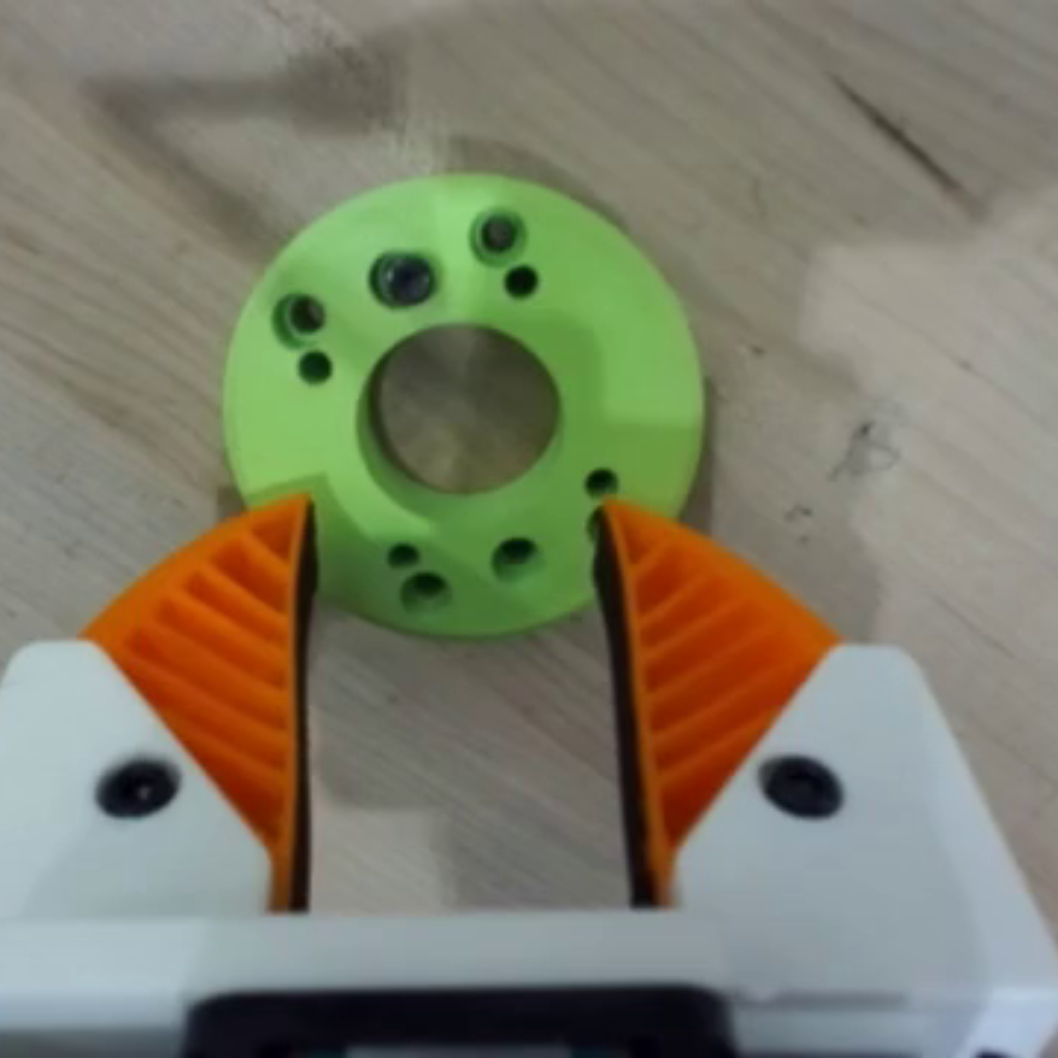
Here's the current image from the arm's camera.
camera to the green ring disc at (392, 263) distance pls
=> About 17 centimeters
